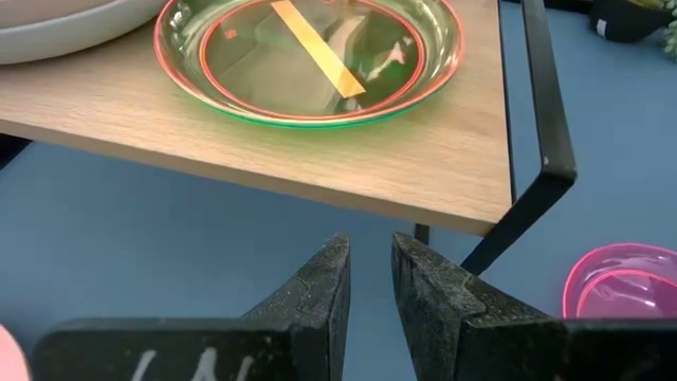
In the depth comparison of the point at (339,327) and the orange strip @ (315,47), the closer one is the point at (339,327).
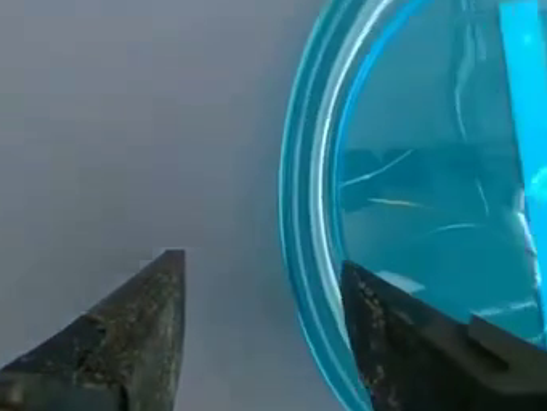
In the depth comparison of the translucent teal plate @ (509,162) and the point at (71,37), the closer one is the point at (71,37).
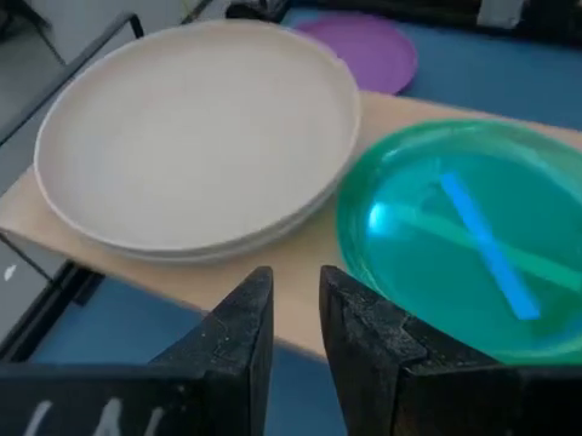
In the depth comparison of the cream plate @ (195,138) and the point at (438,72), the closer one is the cream plate @ (195,138).
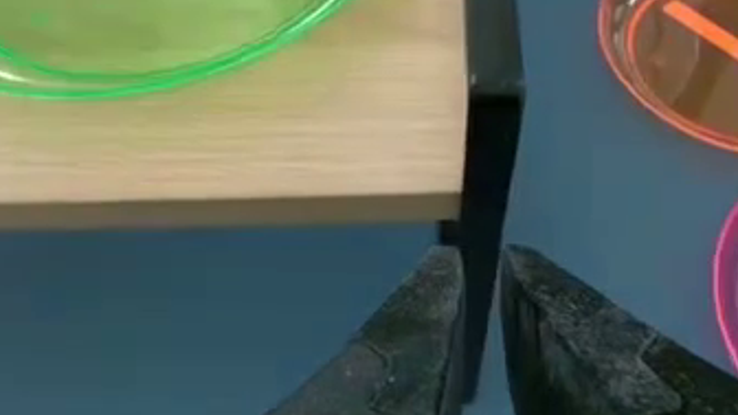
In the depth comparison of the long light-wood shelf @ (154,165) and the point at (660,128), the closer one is the long light-wood shelf @ (154,165).
